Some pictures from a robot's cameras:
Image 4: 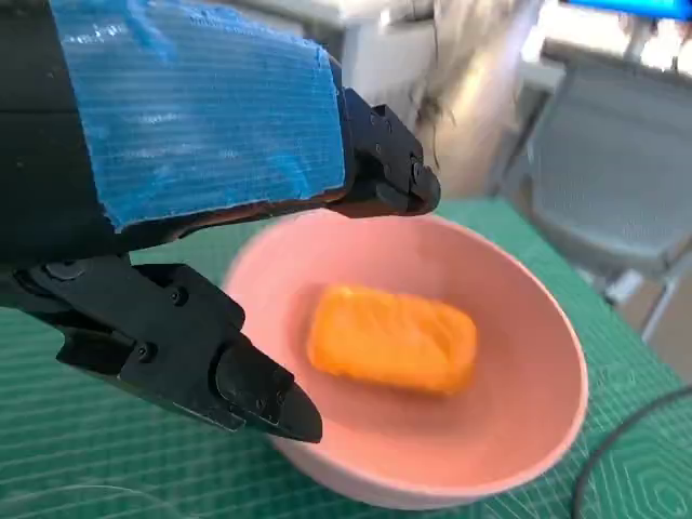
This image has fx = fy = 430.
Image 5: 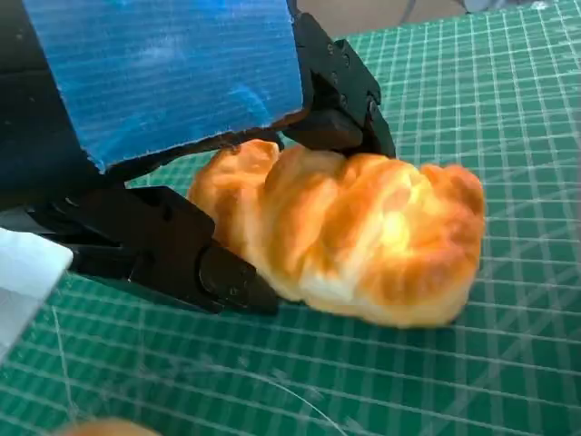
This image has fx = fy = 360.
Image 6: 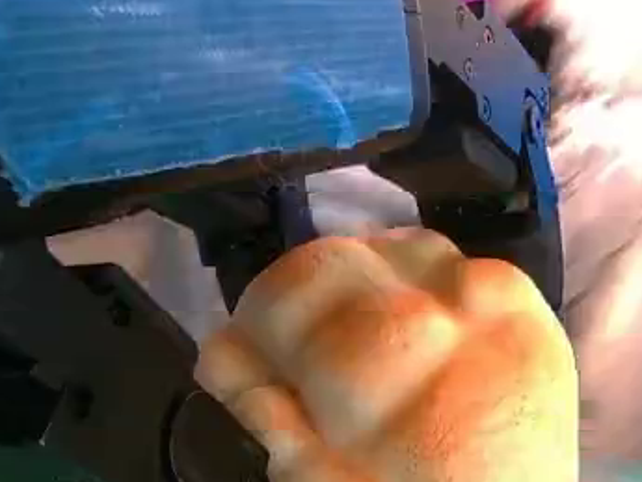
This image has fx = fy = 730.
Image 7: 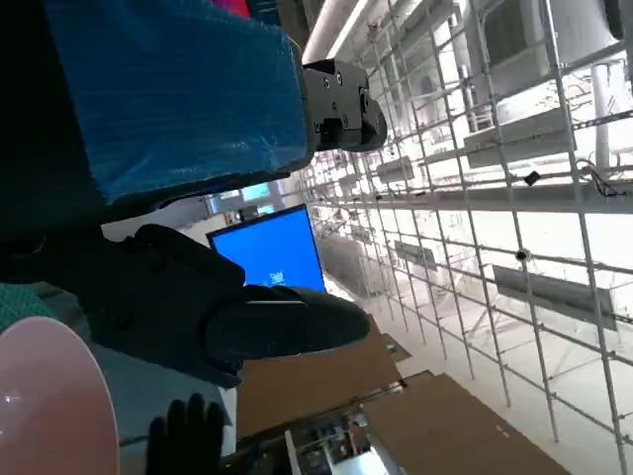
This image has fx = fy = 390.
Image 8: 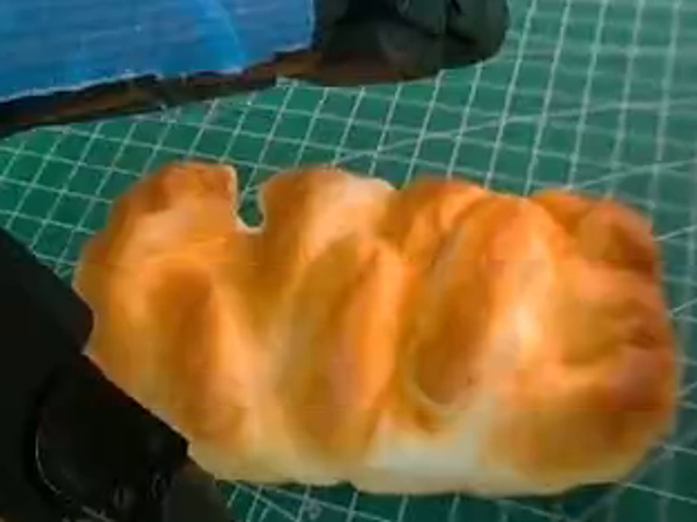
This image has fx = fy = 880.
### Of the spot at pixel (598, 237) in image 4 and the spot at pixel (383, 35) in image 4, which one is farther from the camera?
The spot at pixel (383, 35) in image 4.

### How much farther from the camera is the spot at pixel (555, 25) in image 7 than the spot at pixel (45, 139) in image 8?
220.6 cm.

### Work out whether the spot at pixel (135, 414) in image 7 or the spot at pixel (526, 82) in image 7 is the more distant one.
The spot at pixel (526, 82) in image 7.

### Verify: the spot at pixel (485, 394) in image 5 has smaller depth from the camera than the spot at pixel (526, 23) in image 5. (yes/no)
Yes.

